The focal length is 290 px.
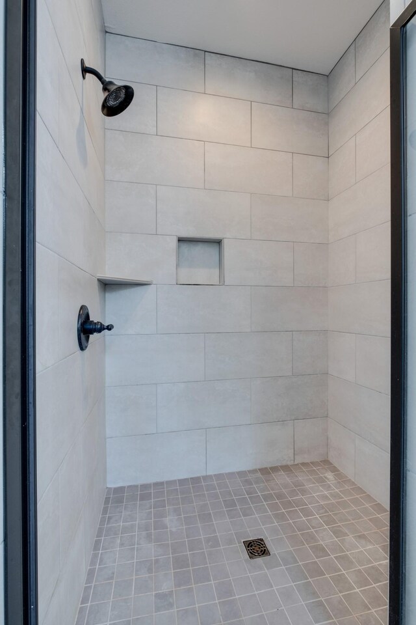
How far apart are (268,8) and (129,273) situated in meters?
1.58

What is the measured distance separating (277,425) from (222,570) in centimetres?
89

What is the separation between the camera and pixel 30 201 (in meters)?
0.58

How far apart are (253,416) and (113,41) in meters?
2.34

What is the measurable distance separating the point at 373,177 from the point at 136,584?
2.15 meters

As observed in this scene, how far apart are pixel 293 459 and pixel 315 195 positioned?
176 centimetres

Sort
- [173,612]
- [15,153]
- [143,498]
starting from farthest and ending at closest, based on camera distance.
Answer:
1. [143,498]
2. [173,612]
3. [15,153]

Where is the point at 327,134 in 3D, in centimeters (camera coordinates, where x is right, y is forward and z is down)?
(81, 197, -121)

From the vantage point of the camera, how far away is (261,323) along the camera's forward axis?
186 centimetres

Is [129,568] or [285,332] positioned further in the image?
[285,332]

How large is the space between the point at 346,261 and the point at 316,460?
1.32 metres

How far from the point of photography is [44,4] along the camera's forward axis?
711 millimetres

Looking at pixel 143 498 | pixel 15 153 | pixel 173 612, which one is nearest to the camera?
pixel 15 153

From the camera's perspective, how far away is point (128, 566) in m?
1.14

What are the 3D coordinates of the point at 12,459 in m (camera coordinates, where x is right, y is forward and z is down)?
(-0.36, 0.54, 0.27)

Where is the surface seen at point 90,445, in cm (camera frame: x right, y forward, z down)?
(-50, 125, 57)

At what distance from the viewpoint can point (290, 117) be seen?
74.7 inches

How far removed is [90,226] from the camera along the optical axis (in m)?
1.26

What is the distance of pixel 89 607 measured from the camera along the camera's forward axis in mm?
986

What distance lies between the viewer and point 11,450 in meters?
0.53

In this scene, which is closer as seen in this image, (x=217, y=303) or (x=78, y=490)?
(x=78, y=490)

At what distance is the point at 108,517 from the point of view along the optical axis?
4.65 ft

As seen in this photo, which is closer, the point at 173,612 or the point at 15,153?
the point at 15,153
